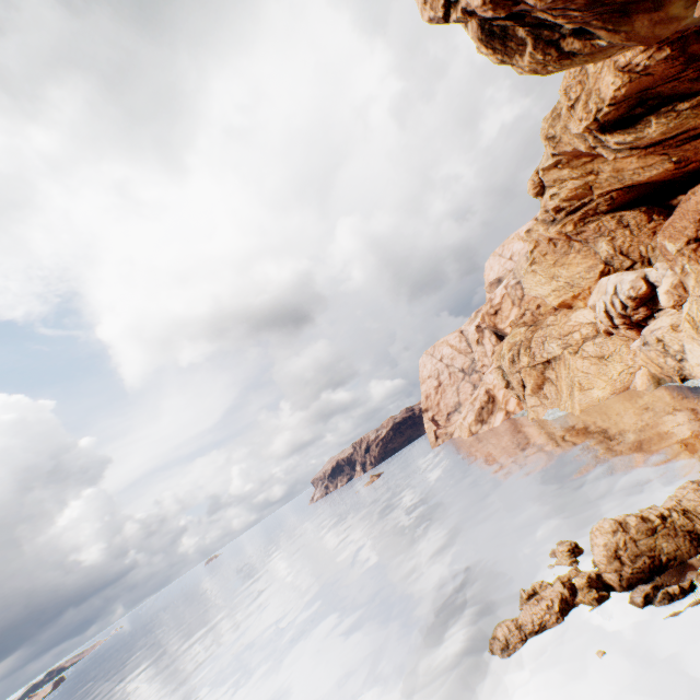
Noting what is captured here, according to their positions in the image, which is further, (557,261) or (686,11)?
(557,261)

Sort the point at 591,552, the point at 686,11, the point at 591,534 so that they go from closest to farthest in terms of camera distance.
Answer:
1. the point at 686,11
2. the point at 591,534
3. the point at 591,552

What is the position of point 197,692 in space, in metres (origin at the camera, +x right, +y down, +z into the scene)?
(-18.76, 42.16, 43.03)

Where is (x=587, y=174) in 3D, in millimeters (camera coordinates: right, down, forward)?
(29588, -21834, 43531)

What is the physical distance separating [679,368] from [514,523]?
25.2 metres

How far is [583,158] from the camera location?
41.3 m

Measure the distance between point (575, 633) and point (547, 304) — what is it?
6484cm

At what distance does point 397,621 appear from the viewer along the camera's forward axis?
29766 mm

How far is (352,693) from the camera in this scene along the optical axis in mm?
24719

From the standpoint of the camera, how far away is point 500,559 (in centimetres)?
2883

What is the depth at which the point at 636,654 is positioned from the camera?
15.4 meters

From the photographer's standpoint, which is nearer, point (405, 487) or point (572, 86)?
point (572, 86)

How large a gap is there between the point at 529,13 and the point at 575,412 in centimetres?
5083

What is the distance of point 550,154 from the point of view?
43.2 m

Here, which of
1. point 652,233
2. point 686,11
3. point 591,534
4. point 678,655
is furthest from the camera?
point 652,233

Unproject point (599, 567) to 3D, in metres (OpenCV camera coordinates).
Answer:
(14.30, 12.43, 20.03)

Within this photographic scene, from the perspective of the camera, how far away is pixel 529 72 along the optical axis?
17.6m

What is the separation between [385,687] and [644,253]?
56783mm

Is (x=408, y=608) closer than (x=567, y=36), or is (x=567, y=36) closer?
(x=567, y=36)

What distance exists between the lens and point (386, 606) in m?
33.5

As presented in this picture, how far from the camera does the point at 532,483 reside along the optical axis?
38625 millimetres

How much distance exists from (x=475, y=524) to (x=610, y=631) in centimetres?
2161

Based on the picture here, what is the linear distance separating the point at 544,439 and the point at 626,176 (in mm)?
34547
